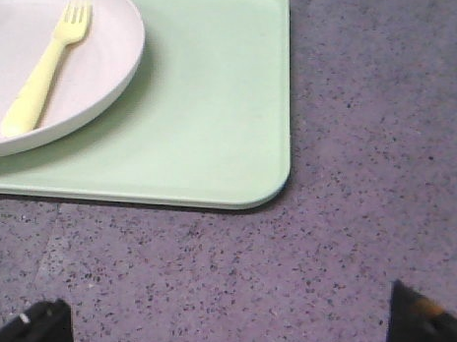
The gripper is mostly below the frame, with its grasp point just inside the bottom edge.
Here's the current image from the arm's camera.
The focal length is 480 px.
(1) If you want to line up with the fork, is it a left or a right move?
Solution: left
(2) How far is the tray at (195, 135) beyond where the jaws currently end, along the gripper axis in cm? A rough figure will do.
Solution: 23
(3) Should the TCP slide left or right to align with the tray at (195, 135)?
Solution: left
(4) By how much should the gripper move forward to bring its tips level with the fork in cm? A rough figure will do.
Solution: 23
